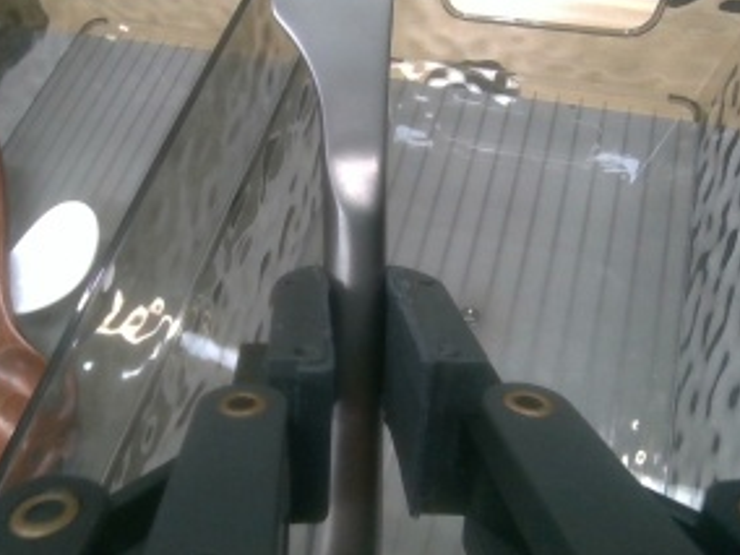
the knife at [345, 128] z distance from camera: 9.2 centimetres
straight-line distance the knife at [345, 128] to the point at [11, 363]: 19.2 centimetres
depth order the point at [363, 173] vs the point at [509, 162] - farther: The point at [509, 162]
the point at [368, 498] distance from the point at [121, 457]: 8.5 centimetres
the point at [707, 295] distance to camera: 20.8 centimetres
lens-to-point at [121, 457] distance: 14.3 centimetres
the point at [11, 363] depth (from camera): 21.1 centimetres
